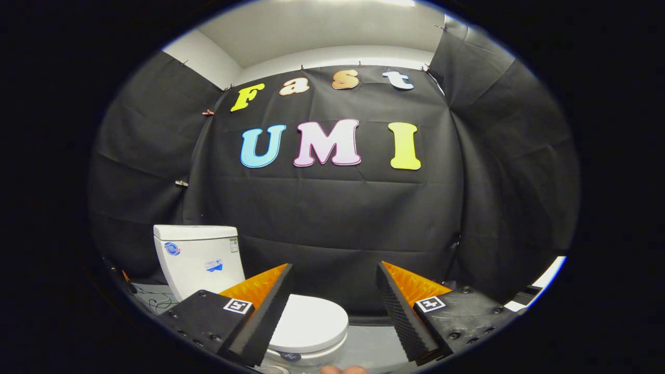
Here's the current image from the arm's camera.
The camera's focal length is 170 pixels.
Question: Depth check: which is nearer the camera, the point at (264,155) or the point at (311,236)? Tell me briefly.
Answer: The nearer one is the point at (311,236).

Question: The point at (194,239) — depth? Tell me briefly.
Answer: About 14.7 inches from the camera.

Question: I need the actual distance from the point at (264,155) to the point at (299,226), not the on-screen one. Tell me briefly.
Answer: Somewhere around 20.5 inches.

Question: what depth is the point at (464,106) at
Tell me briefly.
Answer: It's roughly 23.0 inches from the lens.

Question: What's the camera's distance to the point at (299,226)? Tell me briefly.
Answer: Around 31.5 inches.

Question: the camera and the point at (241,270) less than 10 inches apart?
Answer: No.

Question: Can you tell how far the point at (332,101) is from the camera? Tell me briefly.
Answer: I'd say 37.1 inches.

